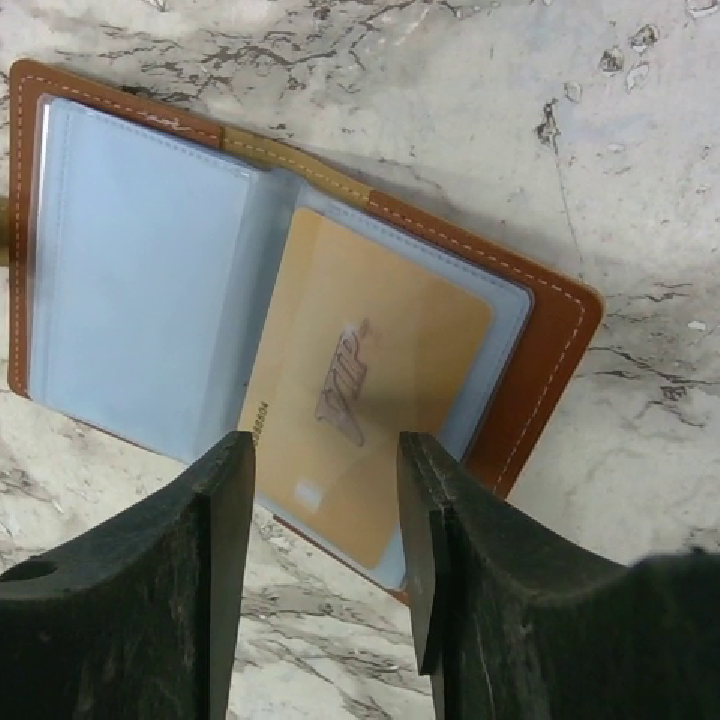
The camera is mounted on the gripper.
Which edge should a side-to-side scan start from, right or left, if the wallet is meant to come ahead of the pale yellow card seen at [377, 329]?
Left.
If the pale yellow card seen at [377, 329] were moved halfway toward the wallet, would it then be left of the wallet in the camera's view?
No.
